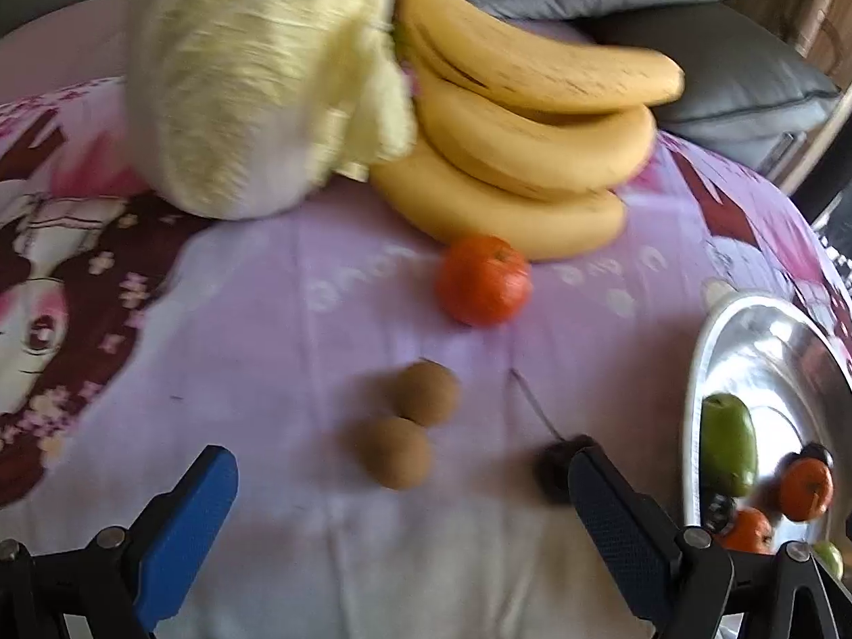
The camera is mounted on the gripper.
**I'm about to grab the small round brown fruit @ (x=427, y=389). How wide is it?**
Around 24 mm.

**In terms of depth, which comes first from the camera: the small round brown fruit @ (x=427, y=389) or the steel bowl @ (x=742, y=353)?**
The small round brown fruit.

